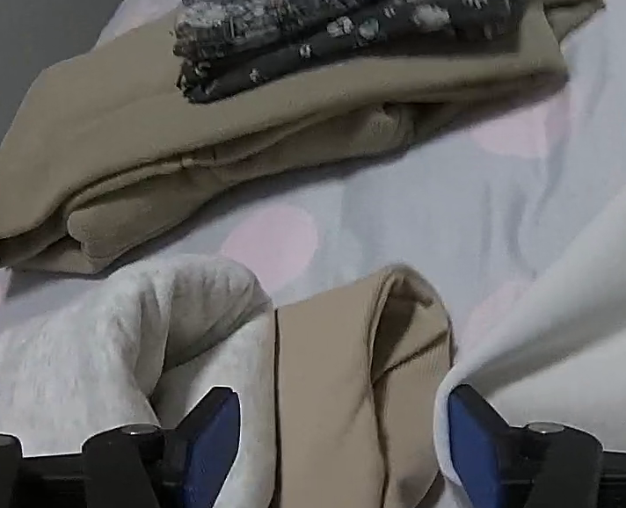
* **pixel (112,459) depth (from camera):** 9.3 centimetres
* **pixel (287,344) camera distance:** 27.2 centimetres
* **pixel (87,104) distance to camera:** 49.3 centimetres
